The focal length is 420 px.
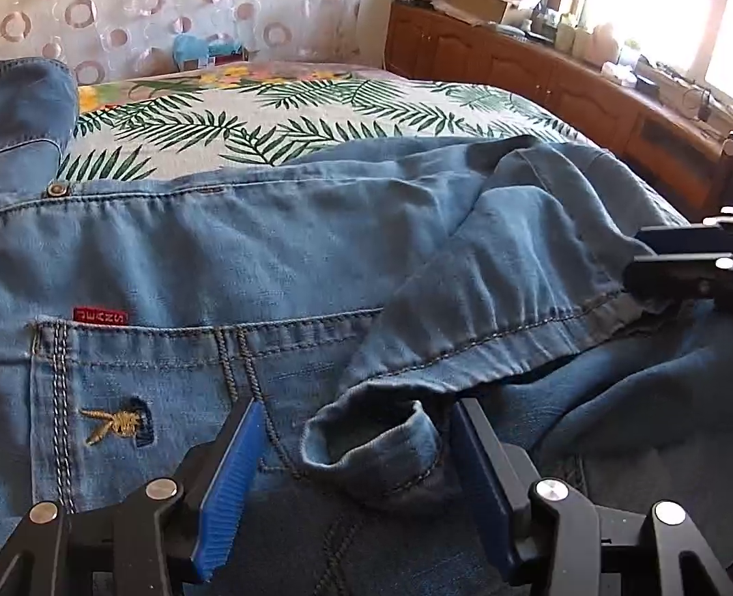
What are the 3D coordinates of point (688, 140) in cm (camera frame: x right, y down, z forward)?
(96.7, -47.6, 92.7)

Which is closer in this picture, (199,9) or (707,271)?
(707,271)

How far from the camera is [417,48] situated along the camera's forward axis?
181.2 cm

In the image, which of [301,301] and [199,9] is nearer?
[301,301]

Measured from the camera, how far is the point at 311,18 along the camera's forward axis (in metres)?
1.71

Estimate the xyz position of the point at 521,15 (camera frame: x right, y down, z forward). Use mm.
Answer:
(682, -1230, 1450)

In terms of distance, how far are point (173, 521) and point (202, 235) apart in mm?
114

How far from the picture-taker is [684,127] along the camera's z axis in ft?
3.07

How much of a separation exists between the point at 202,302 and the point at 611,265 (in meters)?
0.18

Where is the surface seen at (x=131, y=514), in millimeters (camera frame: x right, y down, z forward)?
(-43, 39, 61)

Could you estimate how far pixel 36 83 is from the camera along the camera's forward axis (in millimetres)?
224

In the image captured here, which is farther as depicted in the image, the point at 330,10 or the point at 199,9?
the point at 330,10

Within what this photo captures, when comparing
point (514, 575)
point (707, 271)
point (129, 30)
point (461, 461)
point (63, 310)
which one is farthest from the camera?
point (129, 30)

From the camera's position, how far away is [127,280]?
0.13 metres

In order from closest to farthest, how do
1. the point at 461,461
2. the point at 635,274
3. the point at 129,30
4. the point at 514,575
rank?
1. the point at 514,575
2. the point at 461,461
3. the point at 635,274
4. the point at 129,30

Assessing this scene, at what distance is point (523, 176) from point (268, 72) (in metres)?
1.25

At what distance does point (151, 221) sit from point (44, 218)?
0.05 m

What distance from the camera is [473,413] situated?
0.10 metres

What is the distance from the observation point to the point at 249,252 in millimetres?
156

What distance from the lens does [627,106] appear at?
1.07 meters

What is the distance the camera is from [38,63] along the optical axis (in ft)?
0.76

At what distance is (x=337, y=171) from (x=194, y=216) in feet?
0.28

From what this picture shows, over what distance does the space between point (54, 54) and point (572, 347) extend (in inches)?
82.05
